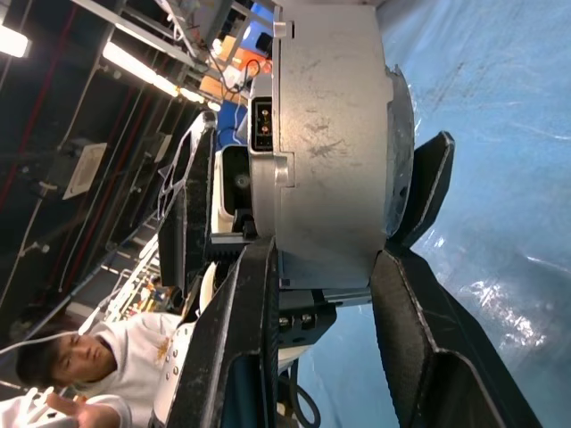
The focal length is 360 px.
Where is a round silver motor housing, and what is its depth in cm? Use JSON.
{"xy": [332, 151], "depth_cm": 8.3}
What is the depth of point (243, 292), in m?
0.071
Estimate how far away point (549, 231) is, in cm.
18.7
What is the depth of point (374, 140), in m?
0.083
